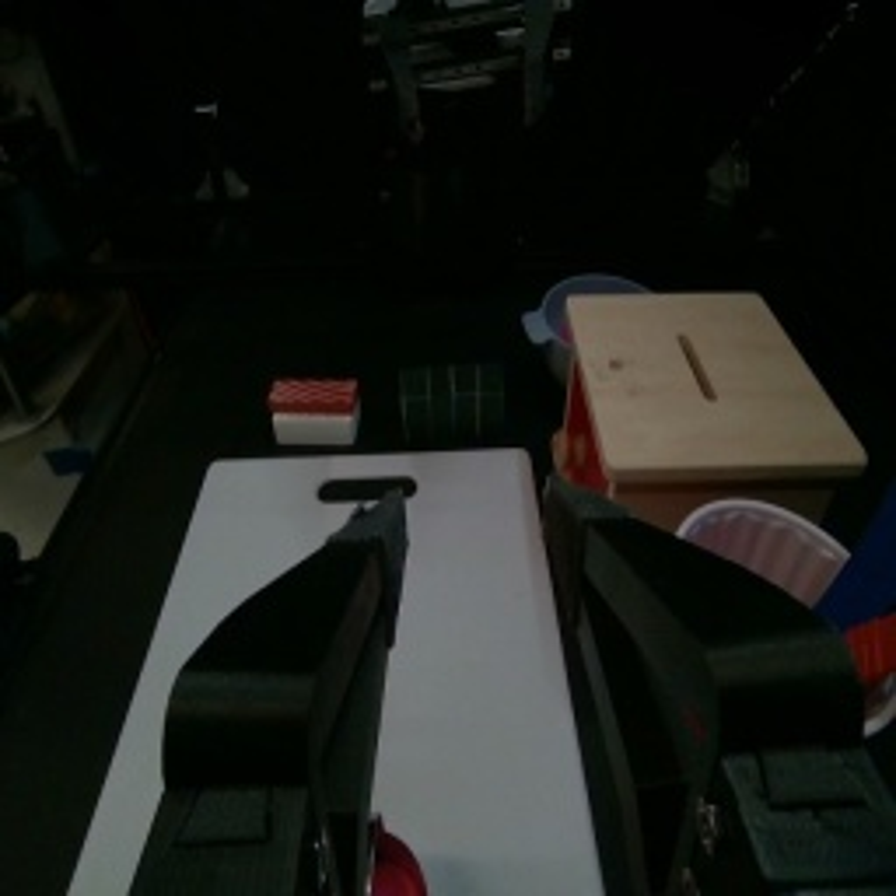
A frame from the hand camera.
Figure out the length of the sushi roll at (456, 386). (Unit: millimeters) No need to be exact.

roughly 86 millimetres

